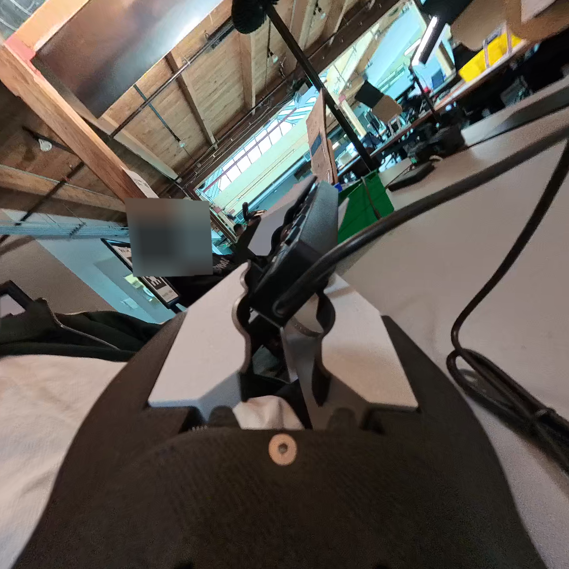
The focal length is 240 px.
**Does the gap between the lens and the surface at (x=504, y=68) exceed 3 m?
A: Yes
B: No**
B: No

**Does the gap between the lens and the surface at (x=46, y=99) exceed 0.7 m?
A: No
B: Yes**
B: Yes

**Does the gap between the lens and the surface at (x=105, y=6) exceed 0.77 m?
A: Yes
B: No**
A: Yes

